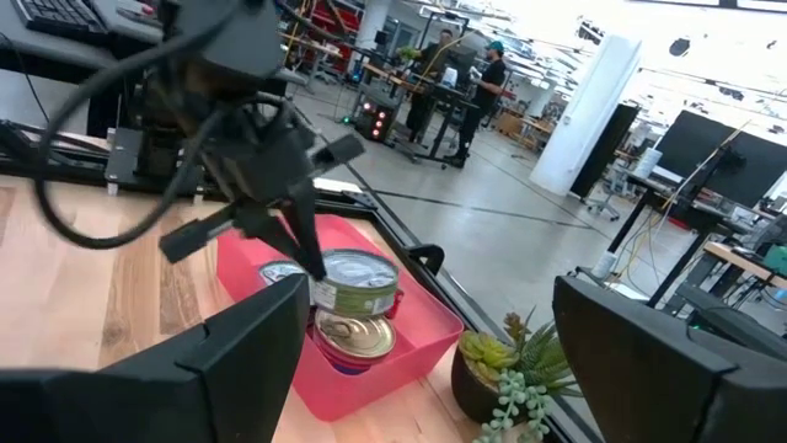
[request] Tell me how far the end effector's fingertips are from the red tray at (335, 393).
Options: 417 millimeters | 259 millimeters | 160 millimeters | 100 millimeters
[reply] 259 millimeters
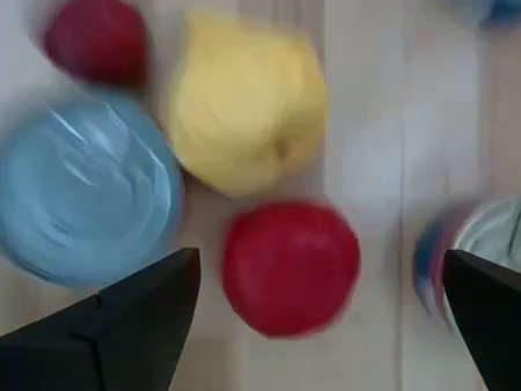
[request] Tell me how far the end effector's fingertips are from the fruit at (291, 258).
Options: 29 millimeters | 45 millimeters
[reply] 45 millimeters
